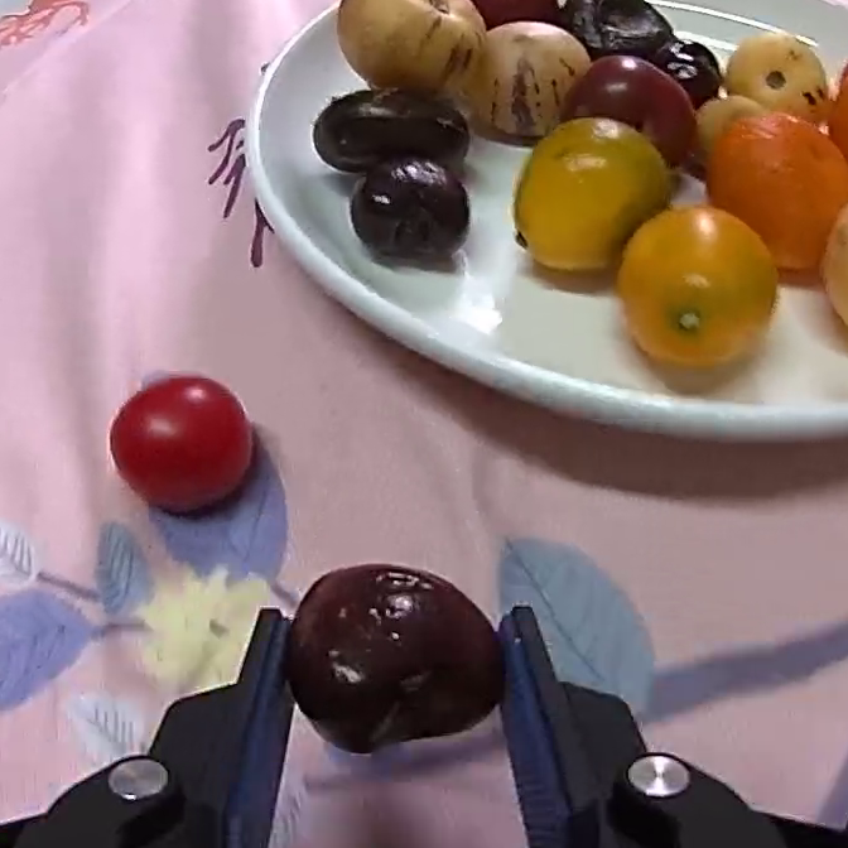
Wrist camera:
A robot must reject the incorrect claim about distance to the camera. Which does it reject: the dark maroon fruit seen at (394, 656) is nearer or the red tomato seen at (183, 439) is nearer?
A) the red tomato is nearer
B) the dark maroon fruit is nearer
A
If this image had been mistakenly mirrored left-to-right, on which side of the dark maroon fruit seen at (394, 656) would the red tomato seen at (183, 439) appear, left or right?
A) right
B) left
A
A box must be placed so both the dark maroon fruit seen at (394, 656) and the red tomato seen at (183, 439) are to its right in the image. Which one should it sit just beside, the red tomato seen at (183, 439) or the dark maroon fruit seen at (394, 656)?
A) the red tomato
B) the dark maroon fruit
A
